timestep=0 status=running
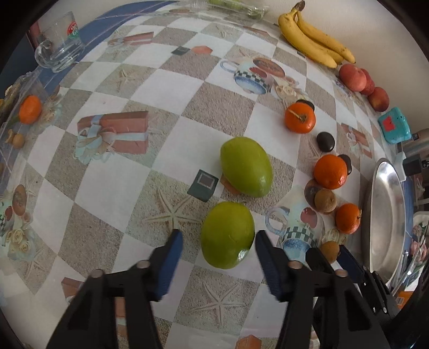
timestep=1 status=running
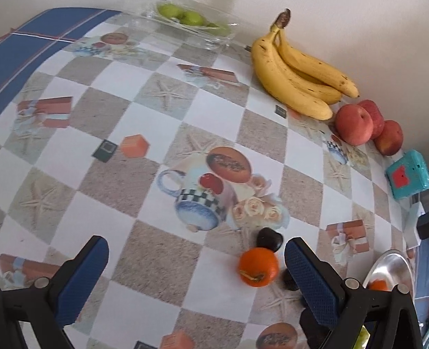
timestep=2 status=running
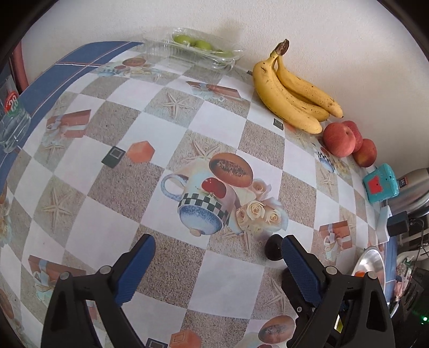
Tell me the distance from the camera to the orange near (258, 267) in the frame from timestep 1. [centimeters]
16.4
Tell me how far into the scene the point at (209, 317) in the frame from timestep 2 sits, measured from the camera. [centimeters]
12.0
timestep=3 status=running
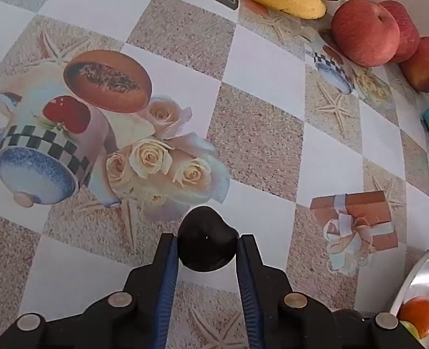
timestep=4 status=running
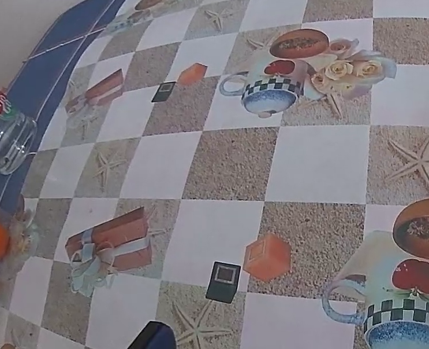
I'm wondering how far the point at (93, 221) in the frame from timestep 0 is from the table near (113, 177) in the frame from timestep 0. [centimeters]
4.6
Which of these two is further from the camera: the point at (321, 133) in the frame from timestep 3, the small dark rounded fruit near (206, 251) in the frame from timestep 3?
point at (321, 133) in the frame from timestep 3
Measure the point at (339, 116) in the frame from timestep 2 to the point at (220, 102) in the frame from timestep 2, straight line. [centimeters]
27.1
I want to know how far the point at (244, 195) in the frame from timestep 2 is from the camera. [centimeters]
17.9
